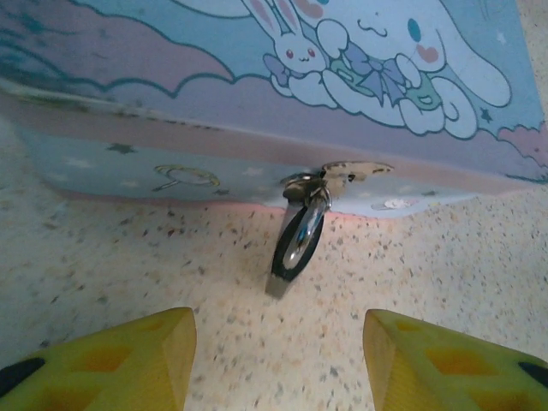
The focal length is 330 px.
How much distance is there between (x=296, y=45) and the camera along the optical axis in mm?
79

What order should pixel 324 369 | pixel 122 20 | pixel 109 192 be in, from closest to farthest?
pixel 122 20, pixel 109 192, pixel 324 369

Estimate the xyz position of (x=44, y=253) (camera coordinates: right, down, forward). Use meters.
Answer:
(-0.075, 0.016, 0.108)

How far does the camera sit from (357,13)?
9.2cm

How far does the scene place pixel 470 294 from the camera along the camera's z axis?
195mm

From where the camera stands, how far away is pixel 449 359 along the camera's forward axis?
0.219 ft

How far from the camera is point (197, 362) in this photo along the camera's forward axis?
0.12 m

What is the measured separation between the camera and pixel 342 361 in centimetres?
14.7

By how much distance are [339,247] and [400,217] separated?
0.05 m

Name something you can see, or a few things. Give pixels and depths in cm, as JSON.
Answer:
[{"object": "small dark padlock", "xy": [295, 244], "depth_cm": 10.2}, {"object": "pale blue cartoon tin", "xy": [257, 103], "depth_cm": 7.0}]

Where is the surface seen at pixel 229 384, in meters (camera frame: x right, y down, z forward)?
(-0.017, 0.067, 0.124)

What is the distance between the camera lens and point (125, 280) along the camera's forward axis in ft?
0.38

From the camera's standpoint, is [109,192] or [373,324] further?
[109,192]

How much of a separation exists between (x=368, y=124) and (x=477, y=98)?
5.3cm

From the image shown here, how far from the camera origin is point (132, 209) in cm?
12.4

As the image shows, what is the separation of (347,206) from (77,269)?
106 mm

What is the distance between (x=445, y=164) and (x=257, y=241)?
7.9cm

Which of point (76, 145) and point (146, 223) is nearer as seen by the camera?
point (76, 145)
